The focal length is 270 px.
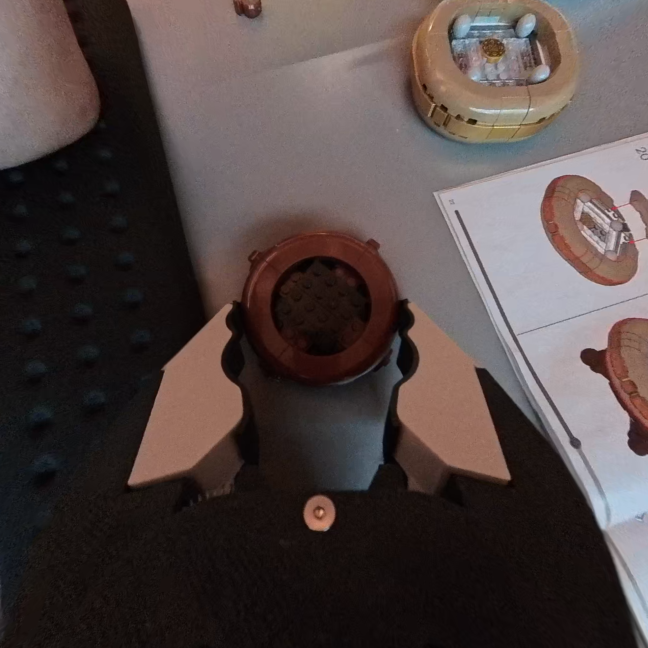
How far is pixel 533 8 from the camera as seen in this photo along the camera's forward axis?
0.167m

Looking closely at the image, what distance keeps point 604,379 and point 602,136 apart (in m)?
0.161

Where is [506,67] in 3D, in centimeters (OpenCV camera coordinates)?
(11.3, -15.9, 16.8)

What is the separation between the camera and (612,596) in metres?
0.044

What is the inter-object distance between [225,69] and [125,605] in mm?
268

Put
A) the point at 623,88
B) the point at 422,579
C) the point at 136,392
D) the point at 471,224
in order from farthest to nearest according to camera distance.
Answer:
the point at 623,88 → the point at 471,224 → the point at 136,392 → the point at 422,579

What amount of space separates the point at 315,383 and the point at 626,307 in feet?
0.592

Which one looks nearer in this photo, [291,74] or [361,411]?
[361,411]

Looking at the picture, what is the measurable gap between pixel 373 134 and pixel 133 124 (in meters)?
0.144

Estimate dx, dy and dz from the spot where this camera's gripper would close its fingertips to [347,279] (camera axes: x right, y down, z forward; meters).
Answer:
(0.013, -0.009, -0.017)

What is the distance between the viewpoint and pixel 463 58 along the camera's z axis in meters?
0.169

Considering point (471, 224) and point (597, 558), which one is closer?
point (597, 558)

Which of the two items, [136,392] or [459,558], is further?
[136,392]

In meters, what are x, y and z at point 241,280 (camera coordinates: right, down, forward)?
(-0.048, -0.025, 0.157)

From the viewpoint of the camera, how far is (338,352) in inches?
5.09

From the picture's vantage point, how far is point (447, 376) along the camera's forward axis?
8.6cm

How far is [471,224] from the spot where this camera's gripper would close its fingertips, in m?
0.103

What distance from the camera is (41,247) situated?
0.137 metres

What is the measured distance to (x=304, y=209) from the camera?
6.58 inches

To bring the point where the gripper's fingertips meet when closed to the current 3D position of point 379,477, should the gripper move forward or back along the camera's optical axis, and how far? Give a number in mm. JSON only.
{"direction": "back", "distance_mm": 94}

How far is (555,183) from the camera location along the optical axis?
0.171 m

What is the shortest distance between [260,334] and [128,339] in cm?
6.2

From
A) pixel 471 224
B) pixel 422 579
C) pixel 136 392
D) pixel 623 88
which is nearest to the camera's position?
pixel 422 579

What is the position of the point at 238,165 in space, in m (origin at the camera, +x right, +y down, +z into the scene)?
(-0.054, -0.101, 0.173)

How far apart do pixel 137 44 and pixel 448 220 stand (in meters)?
0.237

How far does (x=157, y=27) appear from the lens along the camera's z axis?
0.196 meters

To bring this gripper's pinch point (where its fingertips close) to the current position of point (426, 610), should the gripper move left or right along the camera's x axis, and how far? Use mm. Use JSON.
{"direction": "right", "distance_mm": 17}
